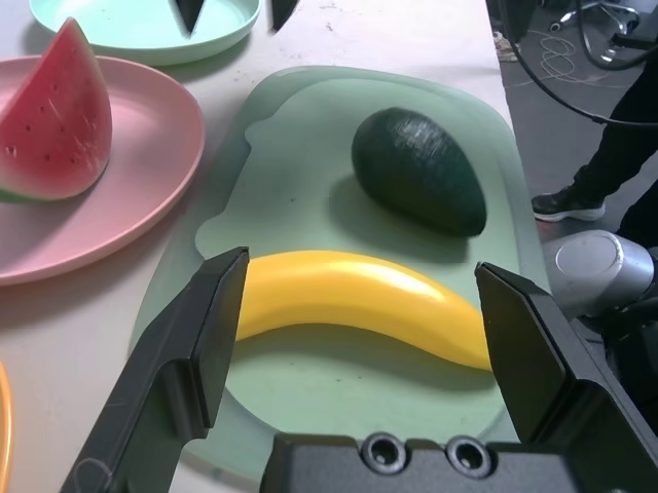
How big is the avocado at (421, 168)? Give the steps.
Physical size: about 7.4 cm
Endpoints: (354, 139), (482, 195)
Size in pixels = sqrt((482 - 354)^2 + (195 - 139)^2) = 140 px
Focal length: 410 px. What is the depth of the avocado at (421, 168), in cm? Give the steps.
Depth = focal length * physical size / size in pixels = 410 * 7.4 / 140 = 21.7 cm
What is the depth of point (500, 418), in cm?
17.3
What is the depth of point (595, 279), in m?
0.367
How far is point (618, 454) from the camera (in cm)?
7.1
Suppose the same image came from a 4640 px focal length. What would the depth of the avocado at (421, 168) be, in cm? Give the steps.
Depth = focal length * physical size / size in pixels = 4640 * 7.4 / 140 = 245.3 cm
